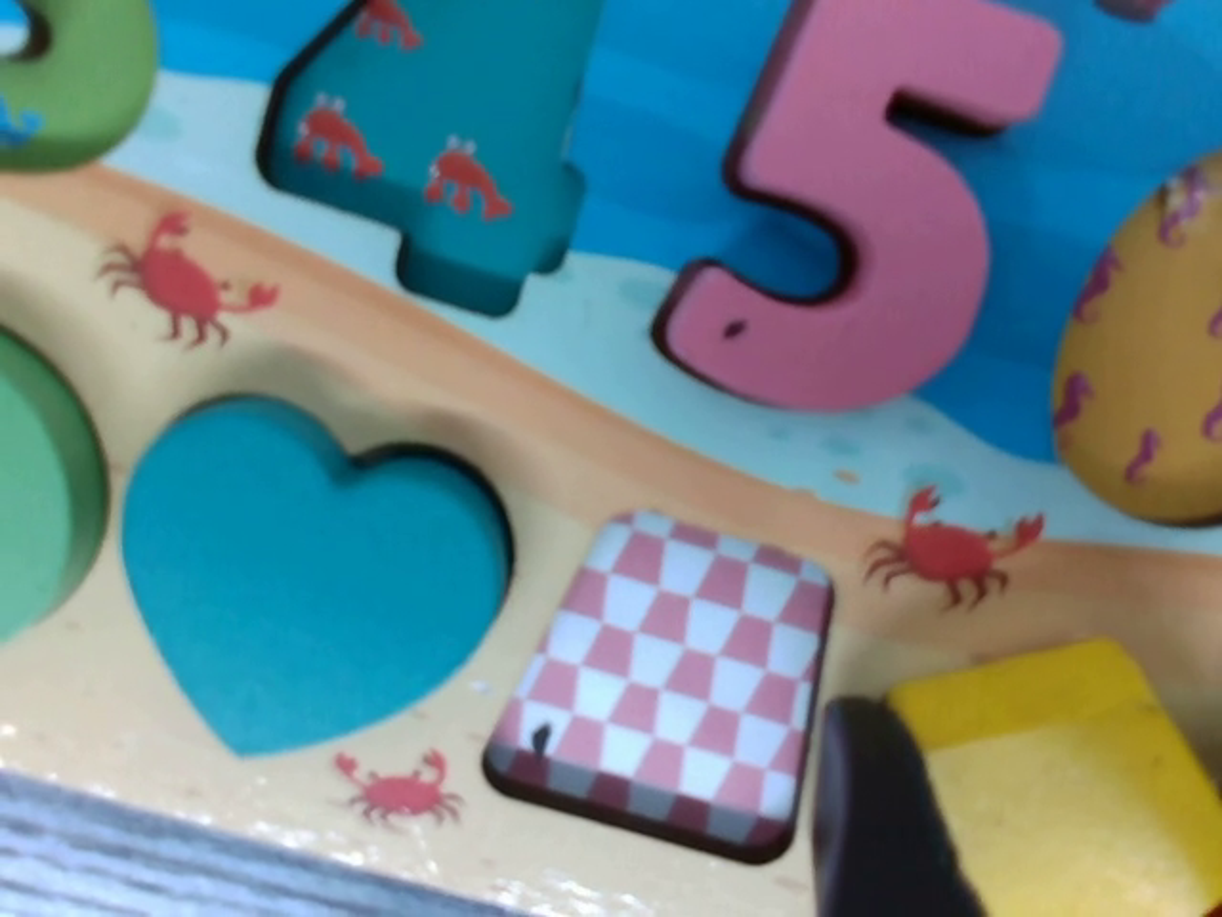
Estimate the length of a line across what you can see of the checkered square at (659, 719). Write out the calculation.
Physical span ≈ 3.3 cm
Edges: (629, 828), (713, 534)
Span in the image = √((713 - 629)² + (828 - 534)²) = 306 px
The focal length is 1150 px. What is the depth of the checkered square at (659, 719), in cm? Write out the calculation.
Depth = focal length × physical span / span in the image = 1150 × 3.3 / 306 = 12.4 cm
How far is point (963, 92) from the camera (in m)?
0.10
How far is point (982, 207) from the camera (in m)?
0.10
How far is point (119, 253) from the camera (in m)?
0.11
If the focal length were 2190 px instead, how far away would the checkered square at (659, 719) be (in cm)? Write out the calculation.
Depth = focal length × physical span / span in the image = 2190 × 3.3 / 306 = 23.6 cm
